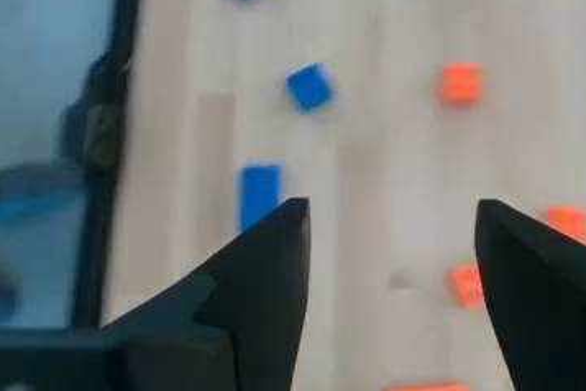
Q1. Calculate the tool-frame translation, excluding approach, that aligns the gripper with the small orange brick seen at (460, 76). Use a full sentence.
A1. The alignment correction needed for the small orange brick seen at (460, 76) in the gripper's own frame is 10.4 cm to the right and 5.7 cm down.

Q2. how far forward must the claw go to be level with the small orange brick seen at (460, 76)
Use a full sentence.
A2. Depth-wise, along the approach, the small orange brick seen at (460, 76) lies in front of the fingers by 39.1 cm.

